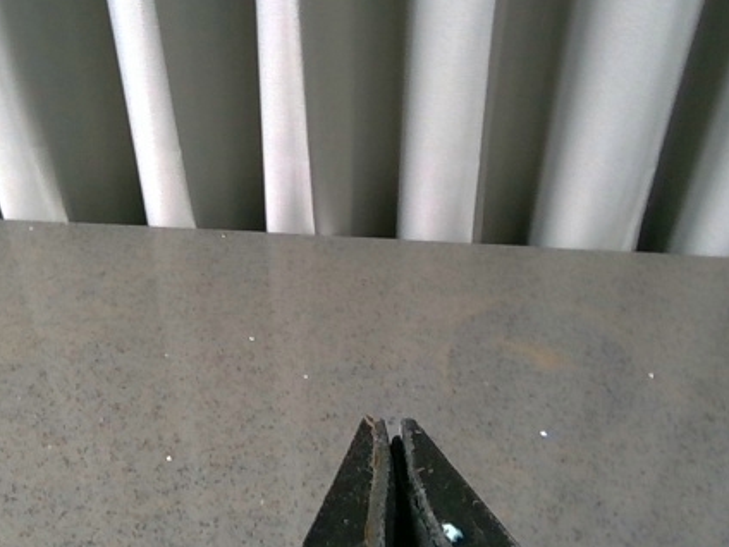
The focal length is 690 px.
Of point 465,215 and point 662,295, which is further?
point 465,215

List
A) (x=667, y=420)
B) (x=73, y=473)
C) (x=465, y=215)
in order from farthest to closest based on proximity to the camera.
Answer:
(x=465, y=215) > (x=667, y=420) > (x=73, y=473)

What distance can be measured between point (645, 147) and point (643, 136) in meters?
0.010

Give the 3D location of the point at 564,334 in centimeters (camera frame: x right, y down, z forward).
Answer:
(15.8, 4.9, 55.2)

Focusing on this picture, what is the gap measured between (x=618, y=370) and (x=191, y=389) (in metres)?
0.311

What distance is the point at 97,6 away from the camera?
0.593 m

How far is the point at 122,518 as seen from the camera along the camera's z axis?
38.0 centimetres

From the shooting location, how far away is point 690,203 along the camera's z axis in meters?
0.661

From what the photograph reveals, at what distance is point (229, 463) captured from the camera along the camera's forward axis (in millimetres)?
420

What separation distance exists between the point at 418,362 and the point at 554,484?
137 mm

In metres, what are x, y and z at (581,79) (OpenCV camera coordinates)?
(0.180, -0.161, 0.587)

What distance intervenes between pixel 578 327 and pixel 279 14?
343mm

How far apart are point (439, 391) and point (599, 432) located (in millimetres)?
108

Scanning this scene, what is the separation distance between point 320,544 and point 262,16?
0.539m

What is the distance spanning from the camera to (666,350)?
21.26 inches

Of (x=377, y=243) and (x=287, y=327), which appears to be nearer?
(x=287, y=327)

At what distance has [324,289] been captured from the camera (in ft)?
1.952

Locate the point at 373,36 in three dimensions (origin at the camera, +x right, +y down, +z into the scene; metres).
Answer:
(0.007, -0.198, 0.582)

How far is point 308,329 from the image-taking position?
54.4 cm

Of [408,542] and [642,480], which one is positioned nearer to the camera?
[408,542]

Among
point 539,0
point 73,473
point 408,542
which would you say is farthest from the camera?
point 539,0

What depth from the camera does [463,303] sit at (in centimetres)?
58.4

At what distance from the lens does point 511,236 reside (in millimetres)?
700
